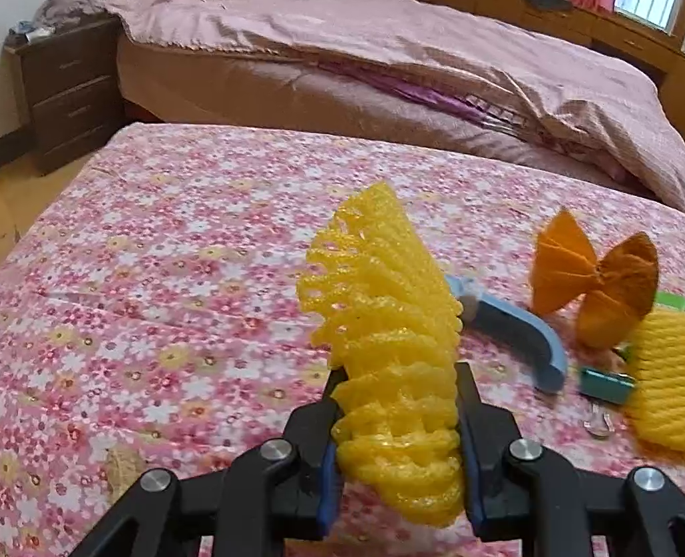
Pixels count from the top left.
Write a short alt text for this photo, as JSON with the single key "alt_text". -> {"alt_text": "A black gripper over a pink floral cloth with a few small items on it, in a bedroom with a pink-covered bed behind."}
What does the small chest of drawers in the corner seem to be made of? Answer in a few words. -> Dark brown wood
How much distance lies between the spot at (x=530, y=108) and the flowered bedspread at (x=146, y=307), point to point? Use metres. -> 0.698 meters.
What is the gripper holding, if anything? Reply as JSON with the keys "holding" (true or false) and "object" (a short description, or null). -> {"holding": true, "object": "yellow foam mesh sleeve"}
